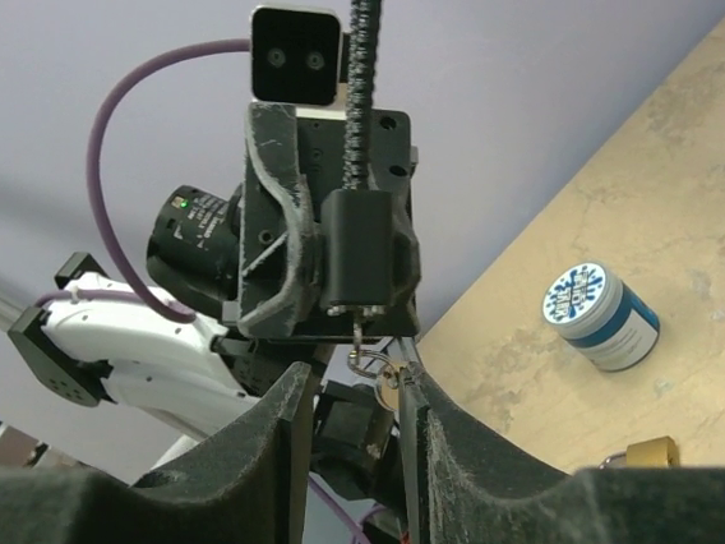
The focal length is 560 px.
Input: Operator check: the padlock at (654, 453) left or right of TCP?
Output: Looks like right.
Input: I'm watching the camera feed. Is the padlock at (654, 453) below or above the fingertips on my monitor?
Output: In the picture, the padlock at (654, 453) is below the fingertips.
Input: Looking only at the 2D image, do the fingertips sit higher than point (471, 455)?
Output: Yes.
